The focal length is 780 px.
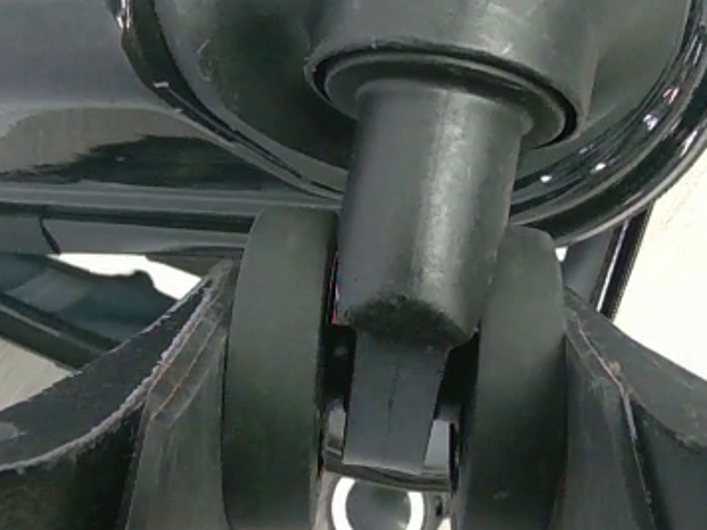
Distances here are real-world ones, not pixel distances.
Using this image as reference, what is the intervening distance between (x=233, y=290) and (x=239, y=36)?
0.041 metres

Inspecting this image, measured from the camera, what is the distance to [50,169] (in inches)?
6.69

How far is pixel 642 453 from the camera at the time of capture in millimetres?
78

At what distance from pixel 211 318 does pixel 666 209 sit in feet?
1.177

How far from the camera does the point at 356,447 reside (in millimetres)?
124

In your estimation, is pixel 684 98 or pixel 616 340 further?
pixel 684 98

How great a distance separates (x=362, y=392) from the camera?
0.116m

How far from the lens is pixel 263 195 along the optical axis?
159mm

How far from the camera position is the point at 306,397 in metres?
0.114

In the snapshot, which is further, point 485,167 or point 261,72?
point 261,72

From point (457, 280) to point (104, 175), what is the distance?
3.74 inches

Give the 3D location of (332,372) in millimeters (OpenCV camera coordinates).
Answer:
(-3, 16, 121)

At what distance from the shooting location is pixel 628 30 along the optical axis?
0.396ft

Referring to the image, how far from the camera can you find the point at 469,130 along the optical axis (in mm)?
104

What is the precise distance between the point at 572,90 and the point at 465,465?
0.056 m

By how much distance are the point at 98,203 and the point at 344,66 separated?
9.2 centimetres

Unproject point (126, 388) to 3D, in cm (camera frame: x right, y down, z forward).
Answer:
(-2.6, 1.4, 9.3)

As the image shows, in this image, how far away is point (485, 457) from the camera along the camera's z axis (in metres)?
0.113

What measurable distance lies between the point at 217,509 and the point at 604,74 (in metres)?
0.090

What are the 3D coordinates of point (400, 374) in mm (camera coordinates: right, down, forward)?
(7, 15, 113)

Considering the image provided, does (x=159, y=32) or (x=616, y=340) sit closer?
(x=616, y=340)
